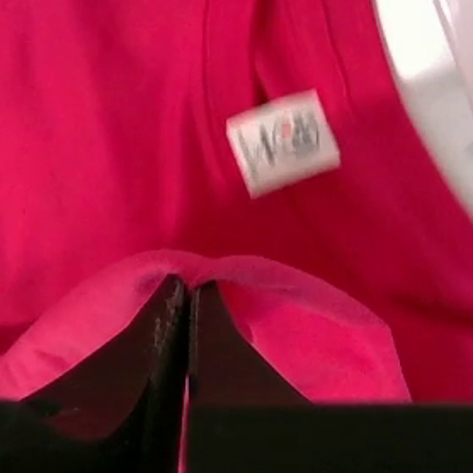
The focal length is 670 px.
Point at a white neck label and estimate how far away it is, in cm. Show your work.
Position in the image: (283, 143)
Edge pixels: (237, 159), (328, 126)
Size in pixels = sqrt((328 - 237)**2 + (159 - 126)**2) = 97 px
Actual size ~ 3.6 cm
Distance from the camera = focal length * actual size / size in pixels = 670 * 3.6 / 97 = 24.9 cm
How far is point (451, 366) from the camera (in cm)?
23.6
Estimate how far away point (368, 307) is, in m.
0.24
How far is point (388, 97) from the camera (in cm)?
22.1
